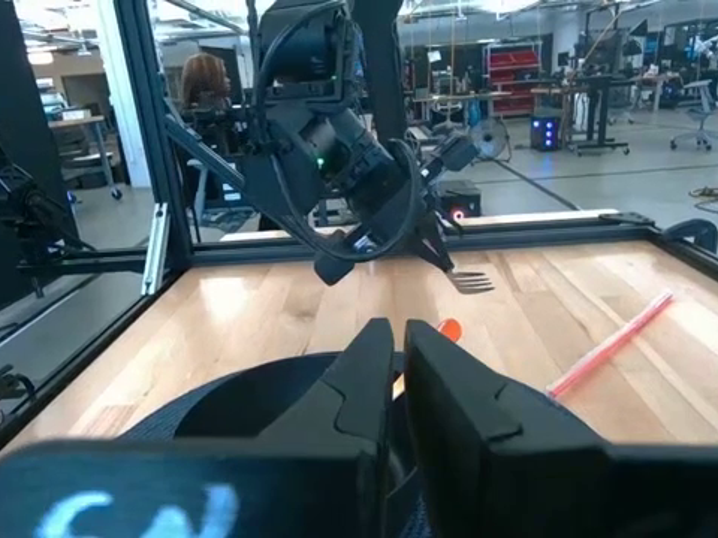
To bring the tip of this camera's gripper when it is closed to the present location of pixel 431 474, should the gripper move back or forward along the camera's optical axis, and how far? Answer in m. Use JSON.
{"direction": "back", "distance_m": 0.025}

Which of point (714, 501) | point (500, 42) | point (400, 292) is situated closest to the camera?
point (714, 501)

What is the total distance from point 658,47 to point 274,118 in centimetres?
485.2

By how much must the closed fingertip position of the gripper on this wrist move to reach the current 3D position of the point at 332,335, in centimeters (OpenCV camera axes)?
(-3.7, 5.4, 41.0)

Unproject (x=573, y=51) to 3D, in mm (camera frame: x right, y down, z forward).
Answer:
(1807, -1832, 4044)

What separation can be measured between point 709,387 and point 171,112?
0.681 metres

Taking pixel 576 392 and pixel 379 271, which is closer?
pixel 576 392

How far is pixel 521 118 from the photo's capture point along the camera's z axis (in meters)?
4.183

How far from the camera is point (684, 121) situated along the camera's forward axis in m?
4.148

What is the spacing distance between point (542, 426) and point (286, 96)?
1.120 feet

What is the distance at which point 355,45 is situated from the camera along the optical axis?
0.365 m

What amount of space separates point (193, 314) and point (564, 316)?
0.428m

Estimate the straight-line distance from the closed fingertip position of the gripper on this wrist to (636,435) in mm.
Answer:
323

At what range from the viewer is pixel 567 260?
67.2cm

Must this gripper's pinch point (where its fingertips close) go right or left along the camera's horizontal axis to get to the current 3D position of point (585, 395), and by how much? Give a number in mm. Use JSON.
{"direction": "right", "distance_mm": 177}

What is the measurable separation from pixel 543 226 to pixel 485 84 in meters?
3.725

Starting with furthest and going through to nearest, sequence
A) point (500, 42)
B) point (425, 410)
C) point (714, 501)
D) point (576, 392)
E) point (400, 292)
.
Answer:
point (500, 42) > point (400, 292) > point (576, 392) > point (425, 410) > point (714, 501)

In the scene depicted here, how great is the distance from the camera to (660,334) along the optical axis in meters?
0.473

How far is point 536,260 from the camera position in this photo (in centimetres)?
68.3

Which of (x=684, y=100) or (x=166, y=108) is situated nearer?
(x=166, y=108)

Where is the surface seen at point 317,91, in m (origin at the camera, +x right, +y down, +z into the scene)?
(-0.031, -0.132, 0.359)

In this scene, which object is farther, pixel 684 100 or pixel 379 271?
pixel 684 100

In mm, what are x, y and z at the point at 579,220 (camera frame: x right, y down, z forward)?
(349, -77, 765)

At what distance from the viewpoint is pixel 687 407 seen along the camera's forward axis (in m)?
0.372

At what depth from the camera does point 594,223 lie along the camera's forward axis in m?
0.753

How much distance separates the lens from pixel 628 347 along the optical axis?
1.496 ft

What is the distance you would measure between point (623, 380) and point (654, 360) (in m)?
0.046
